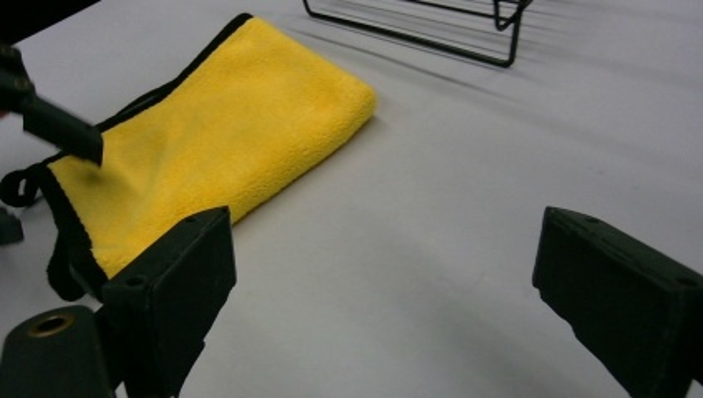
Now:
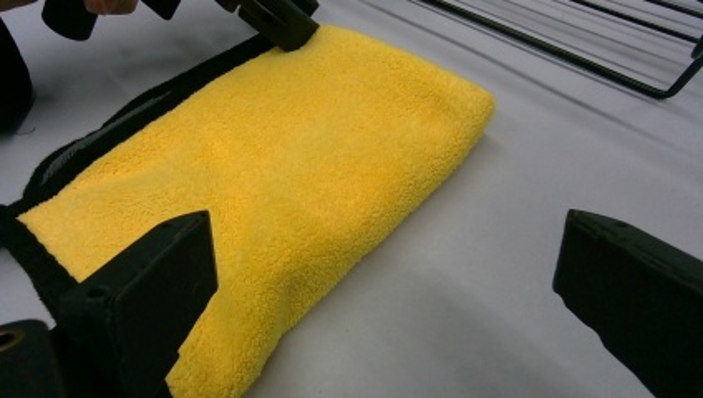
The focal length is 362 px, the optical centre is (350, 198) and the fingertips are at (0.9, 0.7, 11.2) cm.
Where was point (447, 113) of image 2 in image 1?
[334, 102]
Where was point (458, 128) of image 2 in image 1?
[340, 113]
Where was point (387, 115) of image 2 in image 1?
[292, 105]
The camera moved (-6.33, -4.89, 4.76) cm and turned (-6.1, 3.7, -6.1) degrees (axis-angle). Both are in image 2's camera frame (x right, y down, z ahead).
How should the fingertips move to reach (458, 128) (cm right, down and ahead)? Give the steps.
Same point in image 1: (340, 113)
Lens distortion: small
Without the rotation = (340, 113) rotated by (6.1, -3.7, 6.1) degrees = (327, 69)
Parallax in x = 327 − 458 = -131 px
Pixels from centre = 327 − 350 = -23 px
Depth = (focal length × move right − pixels from centre × move ahead) / parallax = (362 × (-6.33) − (-23) × 4.76) / (-131) = (-2291.46 − (-109.48)) / (-131) = -2181.98 / (-131) = 16.7 cm
Right of the camera = (x − centre x) × depth / focal length = (458 − 350) × 16.7 / 362 = 5.0 cm
Down from the camera = (y − centre y) × depth / focal length = (128 − 198) × 16.7 / 362 = -3.2 cm
Offset = (right, down, depth) − fingertips = (5.0, -3.2, 16.7) − (0.9, 0.7, 11.2) = (4.1, -3.9, 5.5) cm
Is that point where the fingertips would close? no
